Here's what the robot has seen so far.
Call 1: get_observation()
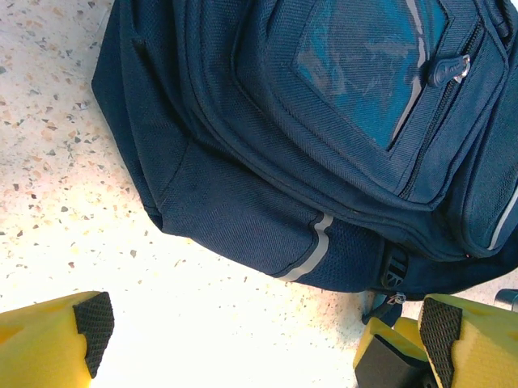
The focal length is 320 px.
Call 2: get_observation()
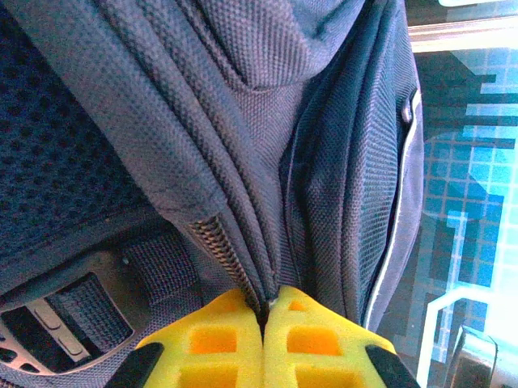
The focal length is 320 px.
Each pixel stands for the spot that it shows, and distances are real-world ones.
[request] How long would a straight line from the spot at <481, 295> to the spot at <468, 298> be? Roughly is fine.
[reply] It comes to 2cm.
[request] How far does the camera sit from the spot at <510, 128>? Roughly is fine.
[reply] I'd say 59cm.
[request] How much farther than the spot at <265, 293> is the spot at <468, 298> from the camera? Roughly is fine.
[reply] The gap is 52cm.
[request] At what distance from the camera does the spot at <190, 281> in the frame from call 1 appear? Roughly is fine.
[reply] Roughly 18cm from the viewpoint.
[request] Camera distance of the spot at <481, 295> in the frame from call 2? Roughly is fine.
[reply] Its depth is about 59cm.
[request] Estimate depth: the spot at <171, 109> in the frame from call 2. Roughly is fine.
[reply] That's 6cm.
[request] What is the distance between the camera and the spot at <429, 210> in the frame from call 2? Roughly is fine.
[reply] Approximately 64cm.
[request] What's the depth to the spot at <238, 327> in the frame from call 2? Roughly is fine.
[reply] It's 7cm away.
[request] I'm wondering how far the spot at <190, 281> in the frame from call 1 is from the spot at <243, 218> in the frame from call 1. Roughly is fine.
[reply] Best guess: 6cm.
